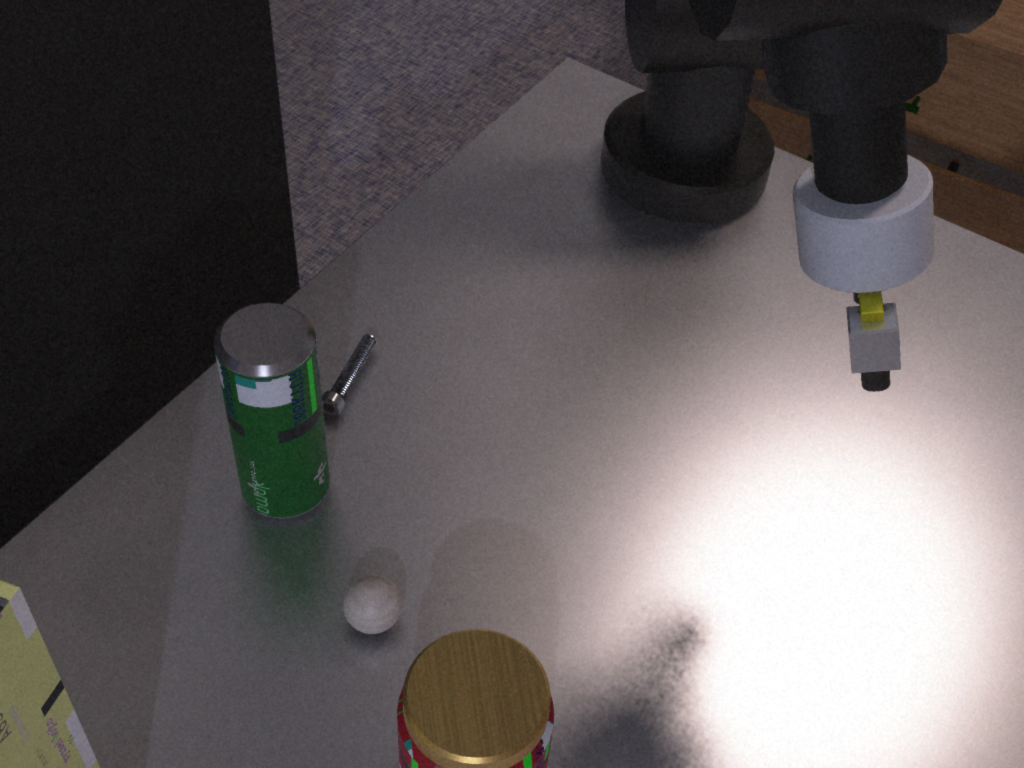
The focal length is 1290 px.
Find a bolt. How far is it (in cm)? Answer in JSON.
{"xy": [347, 376], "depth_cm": 82.2}
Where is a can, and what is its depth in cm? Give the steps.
Position in the image: (274, 408)
Edge pixels: (227, 418), (321, 402)
Size in the image = sqrt((321 - 227)^2 + (418 - 402)^2) = 95 px
Physical size: about 5.2 cm
Distance from the camera = focal length * physical size / size in the image = 1290 * 5.2 / 95 = 70.6 cm
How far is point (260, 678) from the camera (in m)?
0.694
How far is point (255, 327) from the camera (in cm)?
68.0
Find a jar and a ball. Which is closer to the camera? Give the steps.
Jar: pixel (475, 705), depth: about 58.5 cm
Ball: pixel (372, 604), depth: about 69.3 cm
Depths: 58.5 < 69.3
Closer to the camera: jar
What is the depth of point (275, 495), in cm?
74.1
